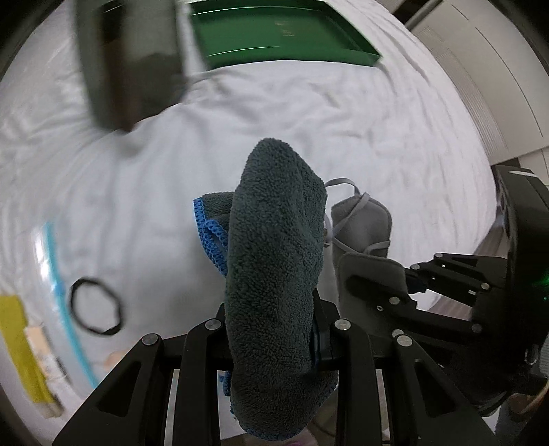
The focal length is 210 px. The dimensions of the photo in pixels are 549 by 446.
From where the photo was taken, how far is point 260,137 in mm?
216

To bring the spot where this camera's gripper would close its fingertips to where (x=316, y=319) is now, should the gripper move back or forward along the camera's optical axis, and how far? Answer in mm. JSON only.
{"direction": "back", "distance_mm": 46}

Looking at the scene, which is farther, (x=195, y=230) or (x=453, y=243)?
(x=453, y=243)

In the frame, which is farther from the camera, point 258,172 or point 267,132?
point 267,132

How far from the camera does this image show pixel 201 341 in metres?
0.07

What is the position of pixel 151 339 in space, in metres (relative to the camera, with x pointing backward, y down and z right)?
(-0.067, 0.044, -0.051)

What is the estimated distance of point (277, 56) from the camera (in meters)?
0.22

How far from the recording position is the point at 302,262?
7.9 cm

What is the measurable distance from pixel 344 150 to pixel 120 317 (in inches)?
12.92

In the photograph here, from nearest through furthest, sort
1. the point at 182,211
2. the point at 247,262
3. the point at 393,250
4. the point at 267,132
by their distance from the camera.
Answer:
the point at 247,262 < the point at 182,211 < the point at 267,132 < the point at 393,250

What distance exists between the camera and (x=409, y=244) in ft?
0.83

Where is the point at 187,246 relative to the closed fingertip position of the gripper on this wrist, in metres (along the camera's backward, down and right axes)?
(-0.062, -0.020, -0.085)

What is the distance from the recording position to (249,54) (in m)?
0.21

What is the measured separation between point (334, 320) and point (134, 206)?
0.20 m

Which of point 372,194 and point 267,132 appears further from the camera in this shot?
point 372,194

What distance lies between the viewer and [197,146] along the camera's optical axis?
7.82 inches

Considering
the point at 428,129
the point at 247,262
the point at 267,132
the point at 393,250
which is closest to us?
the point at 247,262

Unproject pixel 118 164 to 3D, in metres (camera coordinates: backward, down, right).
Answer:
(-0.175, -0.073, -0.171)

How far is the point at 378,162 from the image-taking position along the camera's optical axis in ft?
0.85

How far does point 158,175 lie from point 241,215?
166 millimetres

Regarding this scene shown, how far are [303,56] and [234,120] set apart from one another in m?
0.17

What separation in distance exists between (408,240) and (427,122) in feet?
0.89

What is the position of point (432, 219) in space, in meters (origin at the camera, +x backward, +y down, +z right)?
(-0.271, -0.020, 0.250)

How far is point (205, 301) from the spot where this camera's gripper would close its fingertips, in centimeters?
9.9

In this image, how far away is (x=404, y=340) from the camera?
0.07 m

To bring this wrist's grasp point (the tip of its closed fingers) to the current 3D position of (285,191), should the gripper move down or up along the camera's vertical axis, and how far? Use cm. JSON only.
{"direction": "up", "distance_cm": 5.0}
